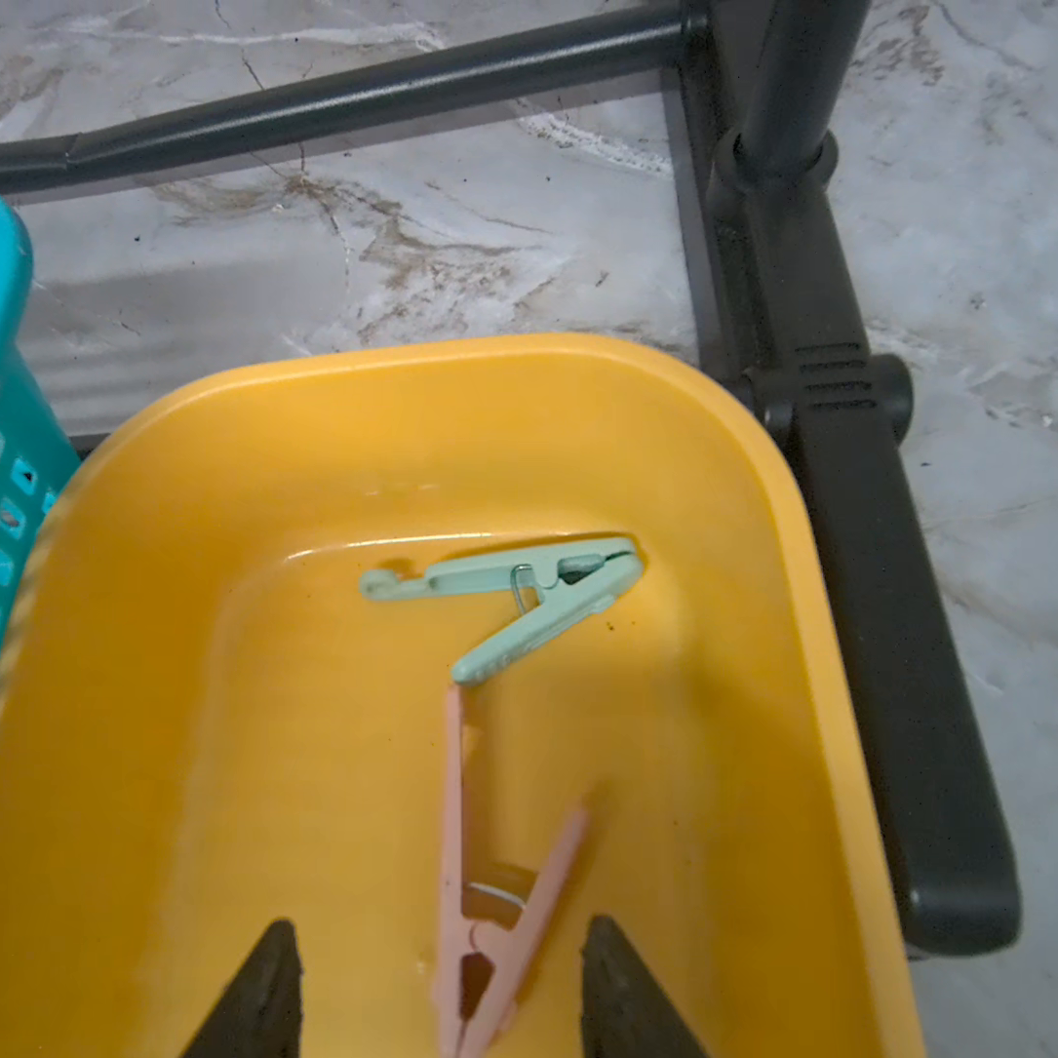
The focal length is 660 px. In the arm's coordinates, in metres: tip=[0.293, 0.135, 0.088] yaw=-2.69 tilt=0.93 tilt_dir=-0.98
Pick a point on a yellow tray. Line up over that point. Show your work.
Yellow tray: at (147, 810)
Where the gripper would land: (495, 942)
Offset right in the picture ≈ -0.088 m
Offset up in the picture ≈ 0.028 m
Picture right, in the arm's axes = (cos(yaw), sin(yaw)) = (cos(-2.69), sin(-2.69)) = (-0.900, -0.436)
Picture up, in the arm's axes = (-sin(yaw), cos(yaw)) = (0.436, -0.900)
Move = offset right × picture right + offset up × picture up = -0.088 × (-0.900, -0.436) + 0.028 × (0.436, -0.900) = (0.091, 0.013) m
Target = tip + move = (0.293, 0.135) + (0.091, 0.013) = (0.384, 0.148) m
Distance to move = √(0.091² + 0.013²) = 0.092 m
Already lined up (within 0.02 m)? 0.092 ≥ 0.02, so no
